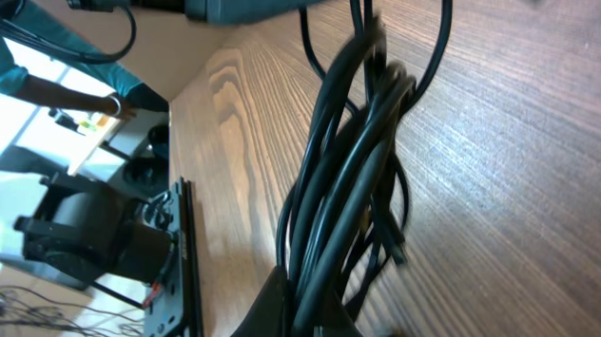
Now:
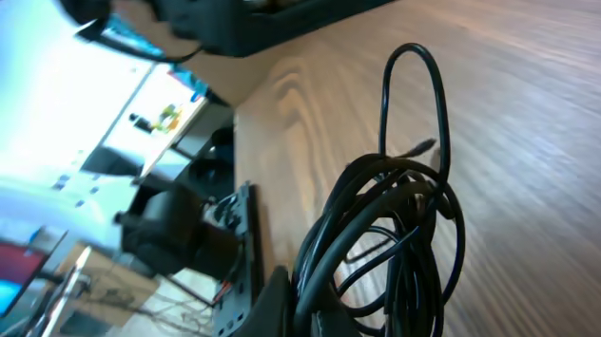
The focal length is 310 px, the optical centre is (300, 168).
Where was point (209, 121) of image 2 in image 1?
[144, 117]
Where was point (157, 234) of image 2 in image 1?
[70, 240]
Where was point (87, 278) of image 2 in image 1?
[0, 299]
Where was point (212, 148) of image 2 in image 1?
[149, 146]
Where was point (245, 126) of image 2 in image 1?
[180, 120]
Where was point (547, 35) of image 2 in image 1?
[454, 35]
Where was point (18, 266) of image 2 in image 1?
out of view
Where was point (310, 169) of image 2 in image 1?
[245, 163]
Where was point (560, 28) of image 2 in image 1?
[464, 29]
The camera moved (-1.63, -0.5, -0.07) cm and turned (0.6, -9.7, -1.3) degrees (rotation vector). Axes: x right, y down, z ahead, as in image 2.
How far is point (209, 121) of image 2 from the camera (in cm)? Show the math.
In image 1: (144, 117)
Lens distortion: small
With the camera's turn undone = (144, 117) rotated by (-0.6, 9.7, 1.3) degrees = (206, 121)
Shift in x = 206 - 209 = -3 px, too small to triangulate
Estimated depth ~ 234.1 cm
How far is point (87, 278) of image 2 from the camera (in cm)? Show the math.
In image 1: (0, 299)
Lens distortion: small
With the camera's turn undone = (0, 299) rotated by (-0.6, 9.7, 1.3) degrees = (85, 280)
Shift in x = 85 - 87 = -2 px, too small to triangulate
Estimated depth ~ 137.6 cm
